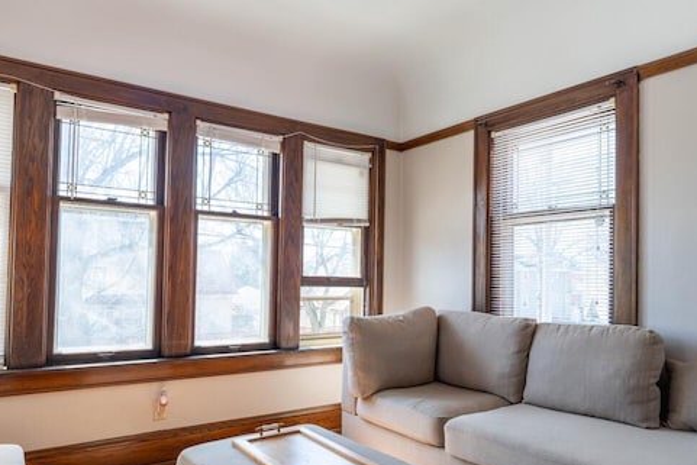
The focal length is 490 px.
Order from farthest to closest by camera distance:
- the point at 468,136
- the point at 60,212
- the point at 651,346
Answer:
the point at 468,136 > the point at 60,212 > the point at 651,346

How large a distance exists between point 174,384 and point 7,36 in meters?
2.22

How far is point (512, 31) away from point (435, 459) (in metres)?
2.80

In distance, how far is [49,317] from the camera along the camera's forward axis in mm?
2818

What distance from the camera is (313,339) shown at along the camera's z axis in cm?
384

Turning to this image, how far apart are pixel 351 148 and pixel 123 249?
6.32 ft

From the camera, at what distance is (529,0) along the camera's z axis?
127 inches

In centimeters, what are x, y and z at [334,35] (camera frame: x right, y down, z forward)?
(-11, -143, 368)

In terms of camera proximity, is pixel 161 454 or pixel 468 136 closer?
pixel 161 454

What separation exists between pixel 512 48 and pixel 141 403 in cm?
338

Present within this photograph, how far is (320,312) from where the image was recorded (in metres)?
3.90

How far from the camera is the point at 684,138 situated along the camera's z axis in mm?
2594

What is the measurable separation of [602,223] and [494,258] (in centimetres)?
79

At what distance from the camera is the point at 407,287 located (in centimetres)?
420

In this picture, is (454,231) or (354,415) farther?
(454,231)

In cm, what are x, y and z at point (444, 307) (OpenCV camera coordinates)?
(75, 60, 385)

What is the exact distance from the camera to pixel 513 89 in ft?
11.4

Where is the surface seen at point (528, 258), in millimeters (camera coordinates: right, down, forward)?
(1212, 180, 3323)

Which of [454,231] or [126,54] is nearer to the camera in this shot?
[126,54]

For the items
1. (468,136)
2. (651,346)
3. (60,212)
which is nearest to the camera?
(651,346)

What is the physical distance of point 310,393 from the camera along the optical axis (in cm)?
367

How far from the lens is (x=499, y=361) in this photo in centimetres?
288

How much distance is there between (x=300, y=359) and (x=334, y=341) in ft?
1.29
